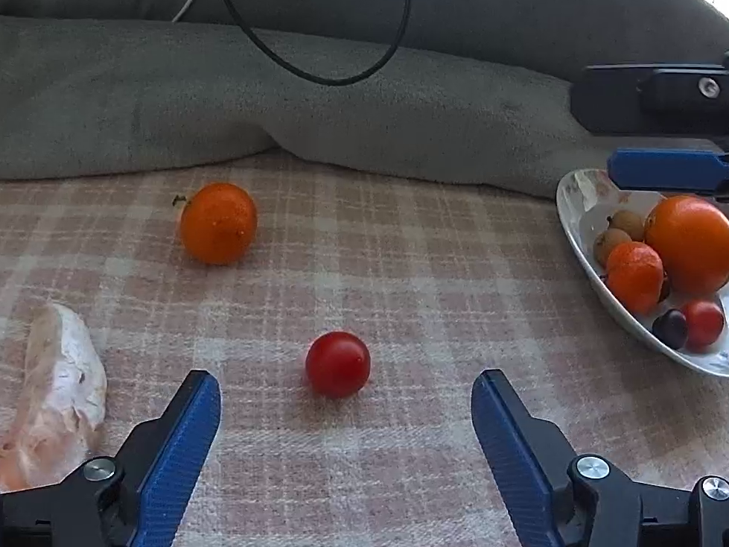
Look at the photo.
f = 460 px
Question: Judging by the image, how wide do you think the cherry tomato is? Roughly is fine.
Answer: Around 1 inch

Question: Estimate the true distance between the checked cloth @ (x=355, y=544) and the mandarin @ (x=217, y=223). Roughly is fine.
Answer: Around 5 inches

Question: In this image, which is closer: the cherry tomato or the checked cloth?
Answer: The checked cloth

